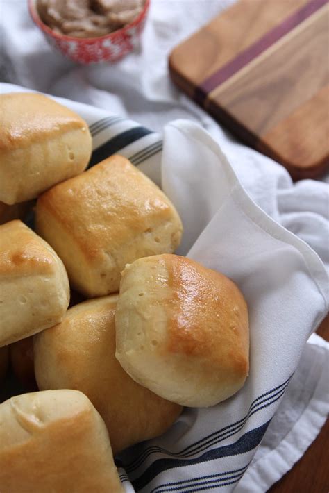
Prompt: Between the dinner roll at 100,373 and the surface at 209,251, what's the distance (cm)?
Response: about 8.5 centimetres

Prompt: How far does the camera sit from the dinner roll at 100,373 (cm)?
Response: about 39.4 centimetres

Prompt: how far away is the surface at 209,251 from the camera in this shot
Use cm.
Response: about 43.4 centimetres

Prompt: Depth of the surface at 33,177 from the viewer (cm)?
Response: about 42.5 centimetres

Prompt: Can you tell if the surface at 120,256 is more than 80 centimetres away from the camera? Yes or no?
Response: no

Prompt: What's the depth of the surface at 18,404 in this frame (cm)?
Response: about 37.8 centimetres

